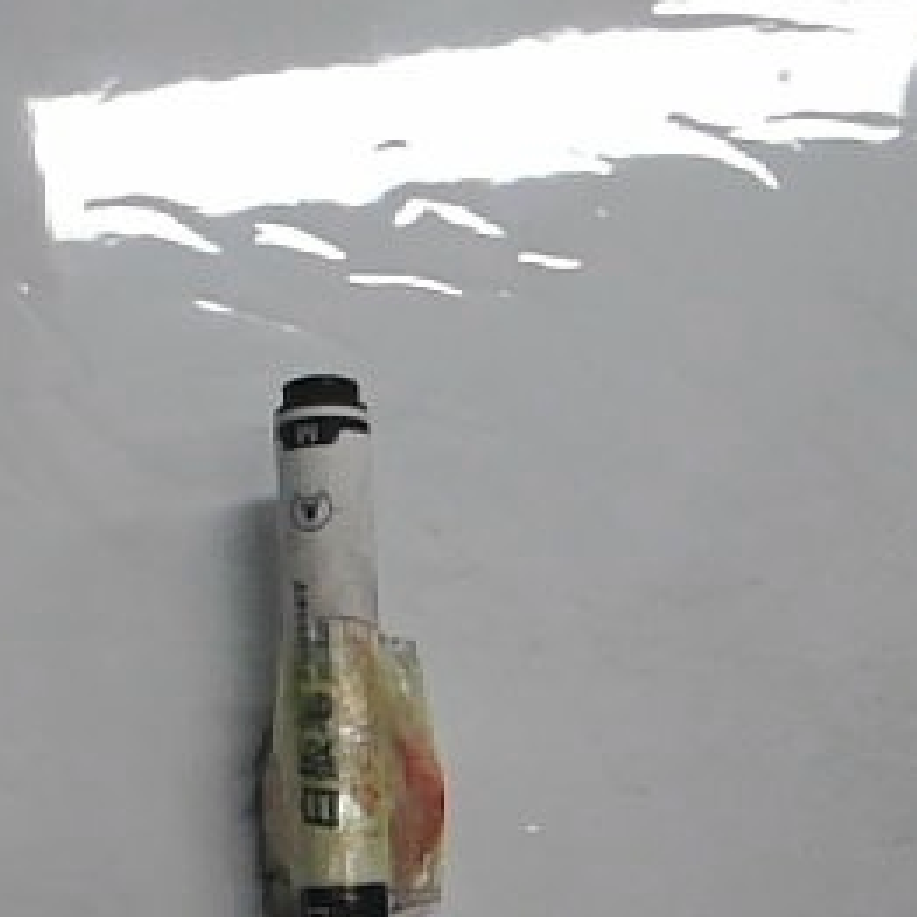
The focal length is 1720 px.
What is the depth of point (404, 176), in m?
0.31
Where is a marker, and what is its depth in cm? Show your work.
Position in the image: (330, 743)
Edges: (285, 802), (390, 800)
Span in pixels = sqrt((390 - 285)**2 + (802 - 800)**2) = 105 px
Physical span ~ 1.6 cm
Depth = focal length * physical span / span in pixels = 1720 * 1.6 / 105 = 26.2 cm
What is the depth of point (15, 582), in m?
0.28
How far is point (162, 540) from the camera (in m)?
0.29
